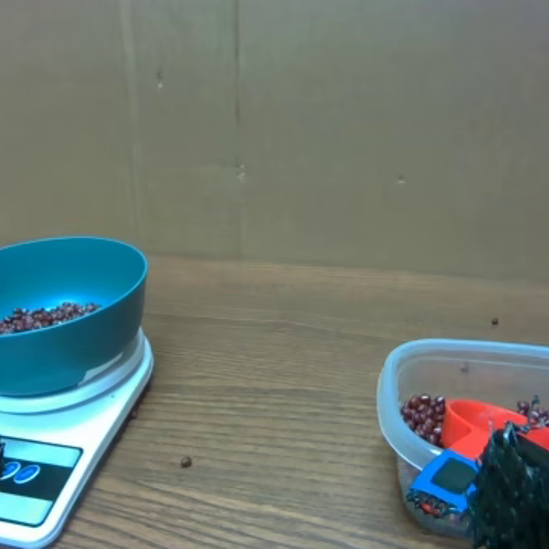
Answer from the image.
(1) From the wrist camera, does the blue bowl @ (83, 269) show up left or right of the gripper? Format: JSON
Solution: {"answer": "left"}
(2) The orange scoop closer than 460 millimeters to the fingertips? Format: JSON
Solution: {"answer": true}
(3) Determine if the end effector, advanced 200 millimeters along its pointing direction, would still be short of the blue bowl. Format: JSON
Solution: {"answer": true}
